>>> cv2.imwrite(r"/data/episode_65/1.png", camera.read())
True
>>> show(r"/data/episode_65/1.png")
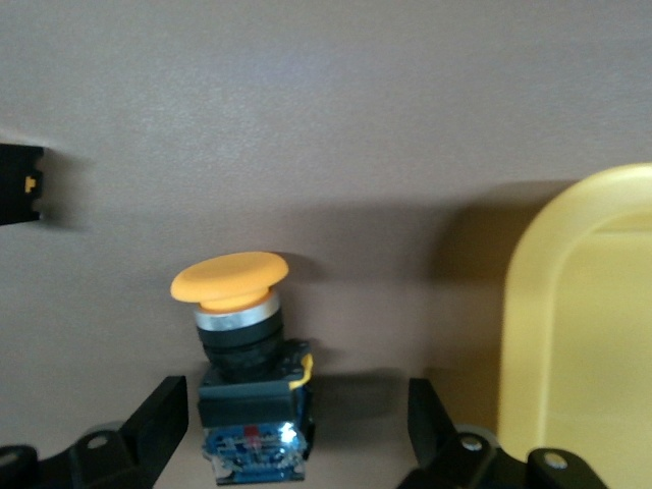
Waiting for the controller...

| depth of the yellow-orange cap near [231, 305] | 12.5 cm |
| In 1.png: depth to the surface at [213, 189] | 14.8 cm |
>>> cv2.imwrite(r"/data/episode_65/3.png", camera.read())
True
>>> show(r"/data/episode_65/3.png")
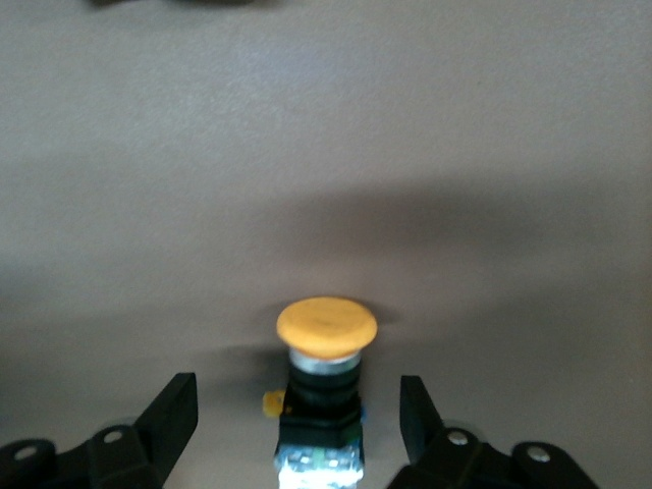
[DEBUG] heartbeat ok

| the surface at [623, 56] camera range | 14.4 cm |
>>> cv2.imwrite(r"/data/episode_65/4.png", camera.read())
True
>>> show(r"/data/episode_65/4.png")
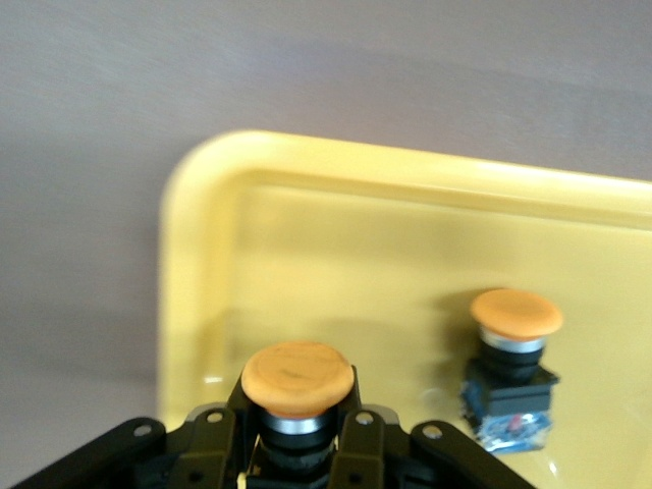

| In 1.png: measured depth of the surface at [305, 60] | 13.8 cm |
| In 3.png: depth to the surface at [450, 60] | 14.6 cm |
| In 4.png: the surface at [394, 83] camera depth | 17.6 cm |
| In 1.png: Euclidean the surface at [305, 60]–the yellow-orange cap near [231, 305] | 8.8 cm |
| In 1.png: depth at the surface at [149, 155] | 14.7 cm |
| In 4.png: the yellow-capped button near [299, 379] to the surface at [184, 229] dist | 7.2 cm |
